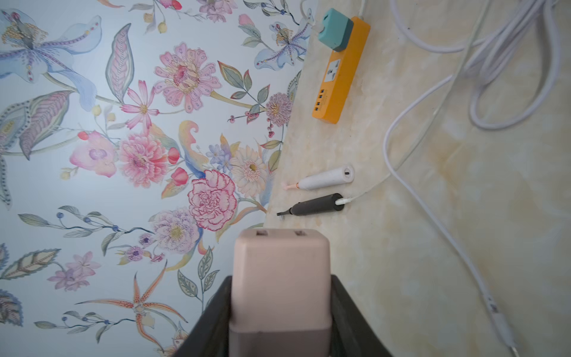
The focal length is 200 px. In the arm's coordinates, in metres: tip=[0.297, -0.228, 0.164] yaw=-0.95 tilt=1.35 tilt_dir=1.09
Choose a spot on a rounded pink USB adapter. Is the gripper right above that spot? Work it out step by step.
Rounded pink USB adapter: pixel (279, 278)
Where the gripper would land: (465, 297)
Gap right in the image ≈ 0.019 m (measured parallel to the ground, though from here the point appears left of the landing spot)
Gap up in the image ≈ 0.001 m
Image right, in the arm's axes = (cos(yaw), sin(yaw)) = (cos(-0.95), sin(-0.95)) = (0.582, -0.813)
Image up, in the arm's axes = (-sin(yaw), cos(yaw)) = (0.813, 0.582)
Move = gap right × image right + gap up × image up = 0.019 × (0.582, -0.813) + 0.001 × (0.813, 0.582) = (0.012, -0.015) m
New position = tip + move = (0.297, -0.228) + (0.012, -0.015) = (0.309, -0.243) m
Length of the move = √(0.012² + (-0.015)²) = 0.019 m
Lined up (within 0.02 m)? 0.019 < 0.02, so yes
